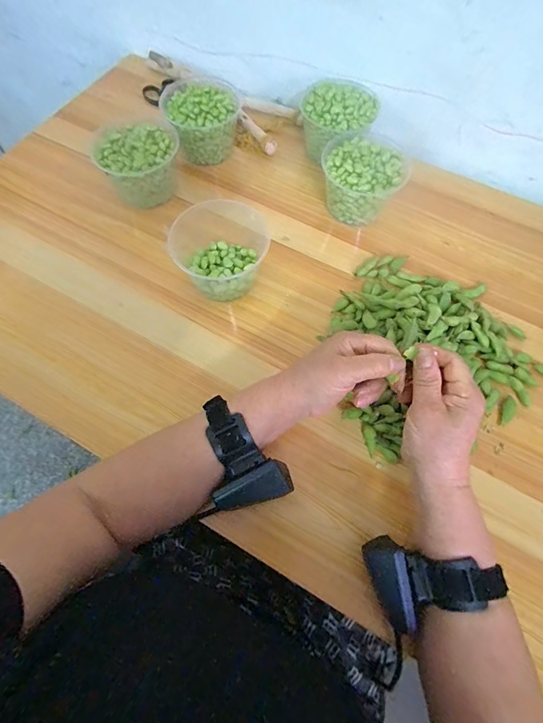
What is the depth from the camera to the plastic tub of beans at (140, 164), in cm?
51.0
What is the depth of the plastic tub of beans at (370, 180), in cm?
50.2
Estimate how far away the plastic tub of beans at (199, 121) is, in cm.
55.0
